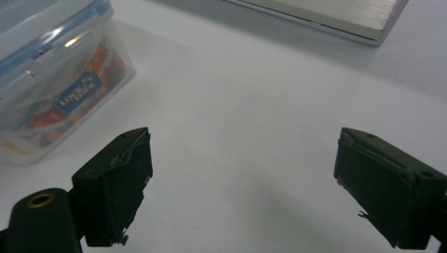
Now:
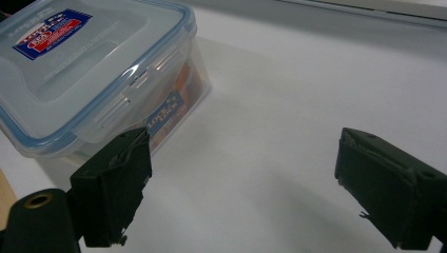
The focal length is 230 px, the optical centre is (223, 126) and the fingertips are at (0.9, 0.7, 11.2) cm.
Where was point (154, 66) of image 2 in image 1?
[62, 44]
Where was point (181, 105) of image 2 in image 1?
[100, 87]
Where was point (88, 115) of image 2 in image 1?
out of view
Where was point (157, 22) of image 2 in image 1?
[67, 3]
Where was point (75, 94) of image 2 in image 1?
out of view
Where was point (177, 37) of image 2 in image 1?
[87, 17]
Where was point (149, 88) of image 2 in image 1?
[57, 64]
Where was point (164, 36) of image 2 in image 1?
[75, 15]
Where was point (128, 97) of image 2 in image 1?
[31, 71]
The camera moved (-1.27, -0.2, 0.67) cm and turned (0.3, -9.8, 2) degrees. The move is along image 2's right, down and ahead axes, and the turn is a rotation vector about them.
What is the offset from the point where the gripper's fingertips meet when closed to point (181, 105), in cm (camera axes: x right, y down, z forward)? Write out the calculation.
Match in image 1: (100, 87)
Lens distortion: too large to triangulate
Estimated depth ≈ 17.8 cm
Right of the camera = (x - centre x) × depth / focal length = (181 - 223) × 17.8 / 230 = -3.3 cm
Down from the camera = (y - centre y) × depth / focal length = (105 - 126) × 17.8 / 230 = -1.6 cm
Offset = (right, down, depth) - fingertips = (-3.3, -1.6, 17.8) - (0.9, 0.7, 11.2) = (-4.2, -2.3, 6.6) cm
If I closed now, would that point be between the fingertips? no
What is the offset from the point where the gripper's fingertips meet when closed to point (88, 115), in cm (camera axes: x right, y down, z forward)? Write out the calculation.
Match in image 1: out of view, so can't triangulate
Estimated depth ≈ 11.6 cm
Right of the camera = (x - centre x) × depth / focal length = (88 - 223) × 11.6 / 230 = -6.8 cm
Down from the camera = (y - centre y) × depth / focal length = (115 - 126) × 11.6 / 230 = -0.6 cm
Offset = (right, down, depth) - fingertips = (-6.8, -0.6, 11.6) - (0.9, 0.7, 11.2) = (-7.7, -1.3, 0.4) cm
If I closed now, would that point be between the fingertips? no
